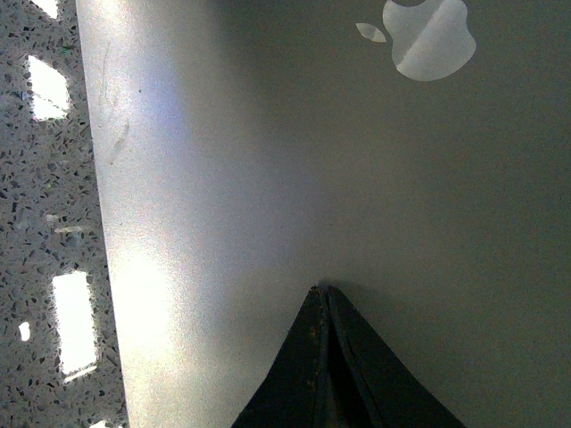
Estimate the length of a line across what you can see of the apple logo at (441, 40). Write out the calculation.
Real size ≈ 2.4 cm
Endpoints: (393, 40), (474, 40)
Size in pixels = 474 - 393 = 81 px
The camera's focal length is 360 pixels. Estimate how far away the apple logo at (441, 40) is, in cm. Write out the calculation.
Depth = focal length × real size / size in pixels = 360 × 2.4 / 81 = 10.7 cm
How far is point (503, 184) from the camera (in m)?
0.100
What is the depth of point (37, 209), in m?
0.113
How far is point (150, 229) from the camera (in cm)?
10.5
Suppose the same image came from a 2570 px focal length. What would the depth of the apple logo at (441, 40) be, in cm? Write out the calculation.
Depth = focal length × real size / size in pixels = 2570 × 2.4 / 81 = 76.1 cm
